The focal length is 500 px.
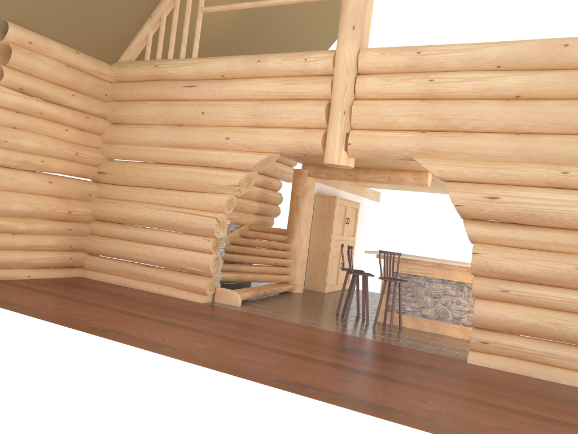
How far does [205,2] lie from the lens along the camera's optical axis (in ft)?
35.1

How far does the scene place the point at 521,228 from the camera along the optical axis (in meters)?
6.78

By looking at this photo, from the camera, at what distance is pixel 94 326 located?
630 cm

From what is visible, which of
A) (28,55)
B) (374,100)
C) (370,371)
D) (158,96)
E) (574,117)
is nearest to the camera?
(370,371)

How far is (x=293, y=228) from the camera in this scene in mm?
11832

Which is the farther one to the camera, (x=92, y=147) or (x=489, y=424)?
(x=92, y=147)

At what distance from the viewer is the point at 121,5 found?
31.2 feet

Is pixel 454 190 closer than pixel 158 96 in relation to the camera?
Yes

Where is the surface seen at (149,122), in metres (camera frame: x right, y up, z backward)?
(-2.75, 1.86, -9.90)

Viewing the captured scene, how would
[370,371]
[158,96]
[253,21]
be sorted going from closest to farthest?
[370,371]
[158,96]
[253,21]

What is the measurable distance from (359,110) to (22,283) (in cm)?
641

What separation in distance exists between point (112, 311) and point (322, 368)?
3.38 m

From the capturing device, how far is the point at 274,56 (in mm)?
8670

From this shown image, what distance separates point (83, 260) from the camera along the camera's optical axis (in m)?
10.2

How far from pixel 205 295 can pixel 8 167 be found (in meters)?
4.14

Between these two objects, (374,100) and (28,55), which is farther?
(28,55)

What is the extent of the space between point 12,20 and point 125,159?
10.0 ft

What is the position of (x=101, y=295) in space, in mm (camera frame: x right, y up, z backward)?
(-3153, -1323, -8409)

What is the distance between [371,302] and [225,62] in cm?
628

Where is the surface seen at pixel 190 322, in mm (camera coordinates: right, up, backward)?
(-1410, -1515, -7164)

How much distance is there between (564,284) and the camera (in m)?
6.44

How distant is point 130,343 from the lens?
18.8 feet

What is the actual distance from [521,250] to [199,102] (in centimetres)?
602
